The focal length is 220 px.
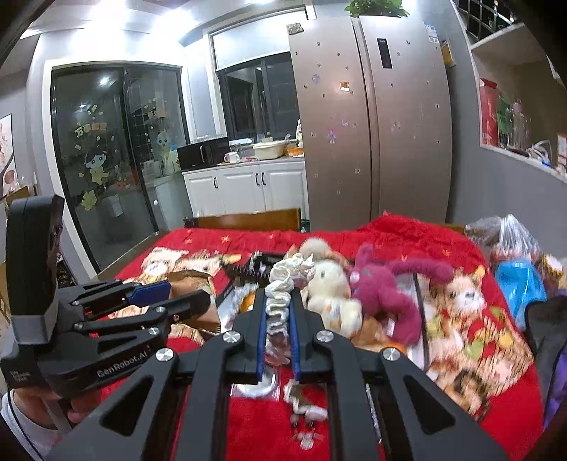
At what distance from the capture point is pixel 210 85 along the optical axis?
6.071 ft

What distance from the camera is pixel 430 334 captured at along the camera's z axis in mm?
235

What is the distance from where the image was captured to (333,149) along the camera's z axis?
112.8 centimetres

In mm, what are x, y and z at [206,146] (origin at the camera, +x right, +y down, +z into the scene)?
(-654, -836, 1823)

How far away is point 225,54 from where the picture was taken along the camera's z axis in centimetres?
165.9

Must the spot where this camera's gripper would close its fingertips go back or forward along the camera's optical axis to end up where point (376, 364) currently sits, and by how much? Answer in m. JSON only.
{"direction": "back", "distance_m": 0.069}

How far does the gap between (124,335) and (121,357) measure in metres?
0.02

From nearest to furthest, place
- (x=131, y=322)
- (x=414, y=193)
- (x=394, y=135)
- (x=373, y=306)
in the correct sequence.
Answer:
(x=131, y=322)
(x=373, y=306)
(x=394, y=135)
(x=414, y=193)

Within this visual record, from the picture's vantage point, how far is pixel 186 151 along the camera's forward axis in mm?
1916

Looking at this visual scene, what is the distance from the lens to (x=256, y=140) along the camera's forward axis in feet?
6.82

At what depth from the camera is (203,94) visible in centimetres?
193.3

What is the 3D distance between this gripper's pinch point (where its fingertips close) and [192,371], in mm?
76

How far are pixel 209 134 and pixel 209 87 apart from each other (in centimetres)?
56.1

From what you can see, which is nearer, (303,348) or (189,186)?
(303,348)

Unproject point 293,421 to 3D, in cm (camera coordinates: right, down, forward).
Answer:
(1.8, 20.3, 17.6)

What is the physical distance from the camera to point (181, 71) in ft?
5.86

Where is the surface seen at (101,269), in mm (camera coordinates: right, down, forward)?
(-1462, 266, 1362)

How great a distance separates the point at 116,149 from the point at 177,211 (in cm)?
101.1

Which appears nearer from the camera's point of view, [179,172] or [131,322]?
[131,322]

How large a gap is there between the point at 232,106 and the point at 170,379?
8.266 ft

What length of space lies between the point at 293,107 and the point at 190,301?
6.971 feet

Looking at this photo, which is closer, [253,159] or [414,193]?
[414,193]

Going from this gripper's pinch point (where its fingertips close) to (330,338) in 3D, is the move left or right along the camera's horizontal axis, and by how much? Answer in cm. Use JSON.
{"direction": "right", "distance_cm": 1.8}

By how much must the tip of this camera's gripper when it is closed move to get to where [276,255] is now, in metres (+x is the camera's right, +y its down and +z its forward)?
(-0.003, 0.000, 0.300)

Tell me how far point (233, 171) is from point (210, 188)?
33.0 cm

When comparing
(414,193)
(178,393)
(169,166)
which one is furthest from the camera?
(169,166)

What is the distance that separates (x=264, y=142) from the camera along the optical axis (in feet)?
5.98
